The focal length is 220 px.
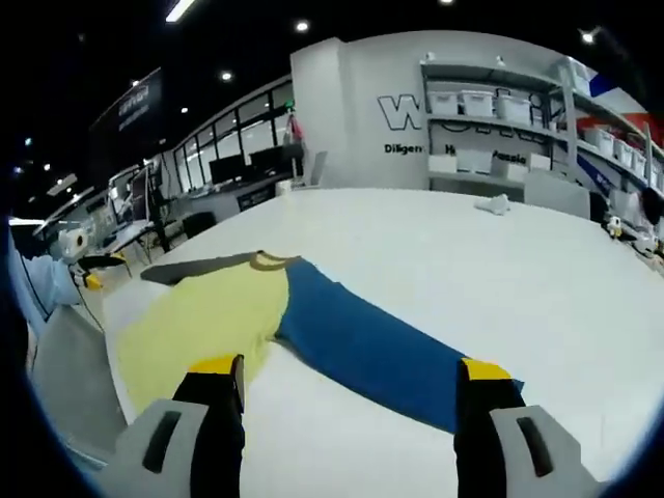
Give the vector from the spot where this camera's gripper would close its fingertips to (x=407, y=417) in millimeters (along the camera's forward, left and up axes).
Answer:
(36, -48, -94)

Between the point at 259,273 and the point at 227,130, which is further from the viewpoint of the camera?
the point at 227,130

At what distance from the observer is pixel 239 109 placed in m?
3.405

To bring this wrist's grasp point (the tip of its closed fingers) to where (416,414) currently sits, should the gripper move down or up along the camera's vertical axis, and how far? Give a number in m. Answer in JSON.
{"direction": "down", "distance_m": 0.092}

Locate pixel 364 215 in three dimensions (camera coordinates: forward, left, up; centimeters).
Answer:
(68.3, -6.1, 14.4)

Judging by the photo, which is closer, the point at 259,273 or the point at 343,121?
the point at 259,273

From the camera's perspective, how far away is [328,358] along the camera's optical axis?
0.239m

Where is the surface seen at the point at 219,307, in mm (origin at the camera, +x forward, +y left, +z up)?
(337, 224, -83)

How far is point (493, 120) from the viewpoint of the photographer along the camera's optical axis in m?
1.240

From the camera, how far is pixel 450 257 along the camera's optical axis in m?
0.405

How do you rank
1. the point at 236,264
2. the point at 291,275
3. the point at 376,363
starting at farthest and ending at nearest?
the point at 236,264 > the point at 291,275 > the point at 376,363

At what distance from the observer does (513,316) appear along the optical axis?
0.242m

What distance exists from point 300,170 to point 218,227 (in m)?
2.189

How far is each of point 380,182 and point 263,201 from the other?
4.816ft

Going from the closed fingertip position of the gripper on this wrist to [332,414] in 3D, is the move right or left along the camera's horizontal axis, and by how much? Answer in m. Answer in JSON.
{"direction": "left", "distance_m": 0.024}

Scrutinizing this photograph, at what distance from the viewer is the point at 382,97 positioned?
2074mm

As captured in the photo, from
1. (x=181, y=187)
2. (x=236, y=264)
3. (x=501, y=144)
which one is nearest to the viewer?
(x=236, y=264)

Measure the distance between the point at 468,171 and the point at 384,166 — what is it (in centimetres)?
107.8

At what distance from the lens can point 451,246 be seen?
44.4 centimetres

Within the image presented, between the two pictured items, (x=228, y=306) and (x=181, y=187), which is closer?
(x=228, y=306)

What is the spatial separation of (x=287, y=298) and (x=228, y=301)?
4.62 inches

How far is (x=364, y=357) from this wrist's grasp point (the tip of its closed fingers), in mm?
122

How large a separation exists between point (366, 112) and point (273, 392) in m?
2.852

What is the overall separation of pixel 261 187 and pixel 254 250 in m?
2.133

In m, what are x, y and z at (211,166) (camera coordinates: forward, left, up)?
(2.346, 1.809, 1.271)

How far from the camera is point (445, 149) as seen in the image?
2089mm

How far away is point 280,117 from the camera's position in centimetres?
321.2
